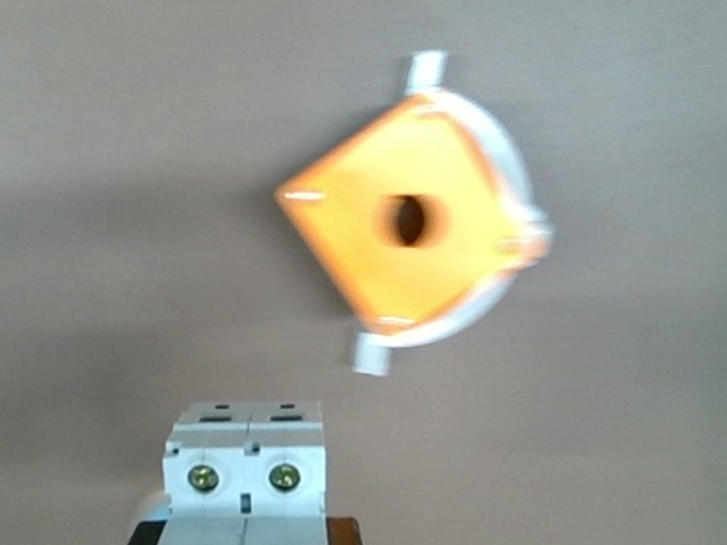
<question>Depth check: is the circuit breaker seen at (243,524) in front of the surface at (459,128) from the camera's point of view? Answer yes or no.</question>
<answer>Yes</answer>
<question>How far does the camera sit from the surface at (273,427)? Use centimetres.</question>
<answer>Looks like 15.8 cm.</answer>
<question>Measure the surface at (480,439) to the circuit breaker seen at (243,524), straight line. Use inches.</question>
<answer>Roughly 9.3 in.</answer>
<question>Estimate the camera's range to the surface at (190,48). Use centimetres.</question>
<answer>Close to 31.6 cm.</answer>
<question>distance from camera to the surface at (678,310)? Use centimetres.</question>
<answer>Its depth is about 35.4 cm.</answer>
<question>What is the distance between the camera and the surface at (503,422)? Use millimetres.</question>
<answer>About 359 mm from the camera.</answer>
